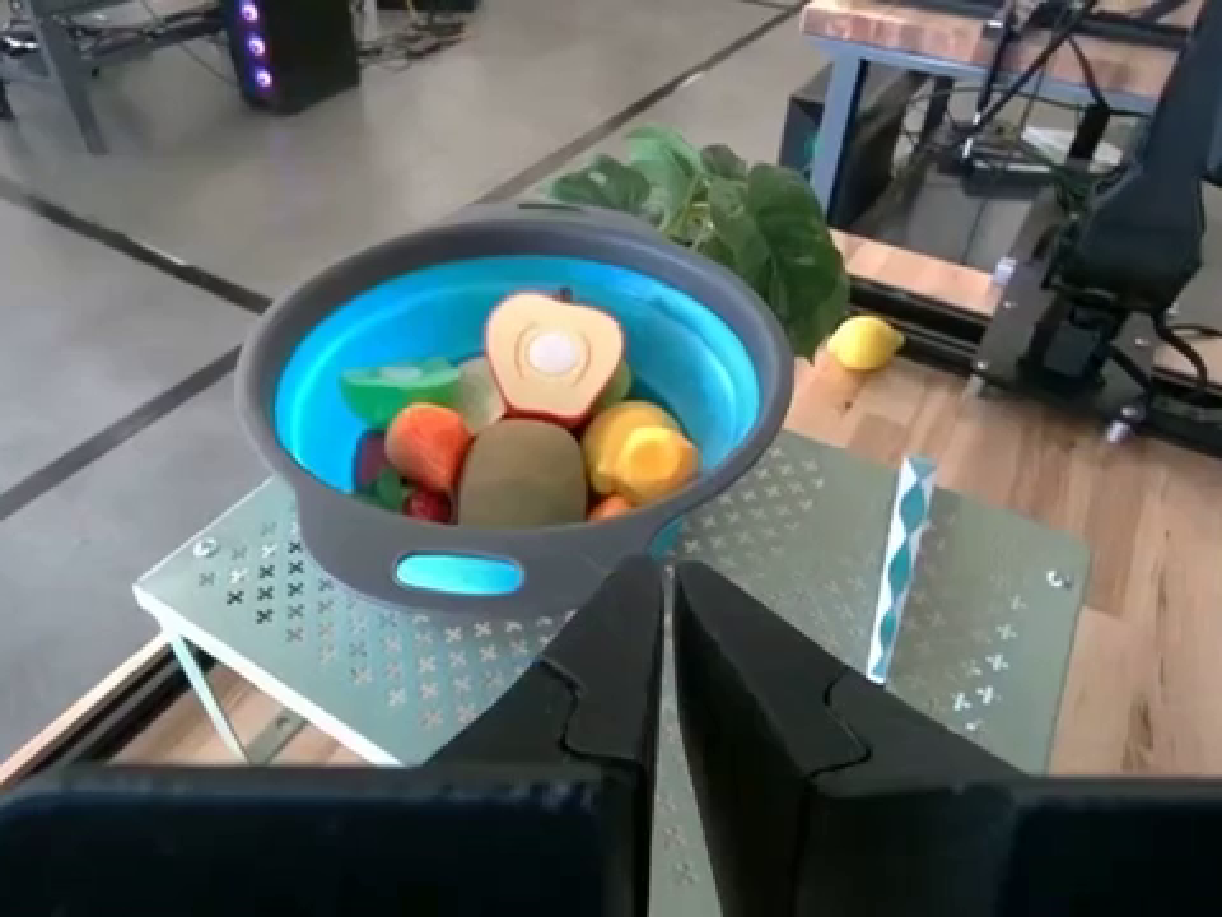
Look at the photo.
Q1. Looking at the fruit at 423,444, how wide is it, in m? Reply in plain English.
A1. The real width of the fruit at 423,444 is roughly 0.030m.

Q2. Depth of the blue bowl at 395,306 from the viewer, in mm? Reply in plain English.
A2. The range from the camera to the blue bowl at 395,306 is 356mm.

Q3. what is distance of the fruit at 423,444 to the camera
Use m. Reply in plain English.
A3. From the lens, the fruit at 423,444 is about 0.302m away.

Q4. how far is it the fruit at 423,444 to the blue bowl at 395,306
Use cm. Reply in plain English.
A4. The fruit at 423,444 and the blue bowl at 395,306 are 8.4cm apart.

